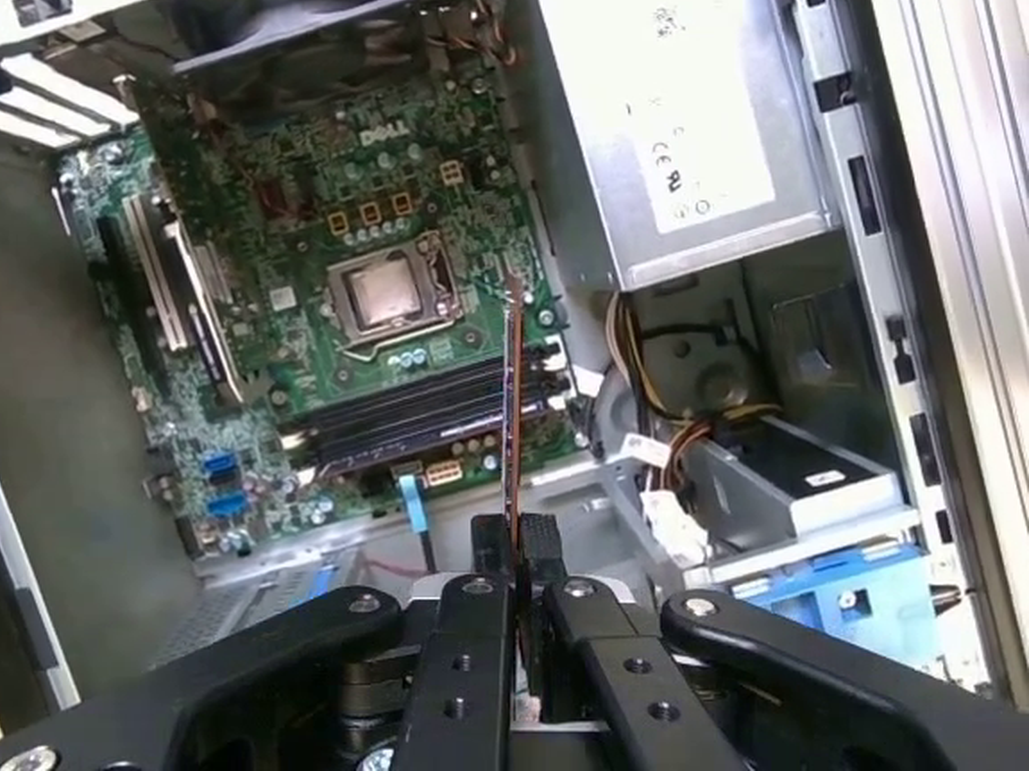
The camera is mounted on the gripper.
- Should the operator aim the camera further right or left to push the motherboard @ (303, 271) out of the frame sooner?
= right
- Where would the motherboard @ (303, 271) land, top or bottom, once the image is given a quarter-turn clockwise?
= top
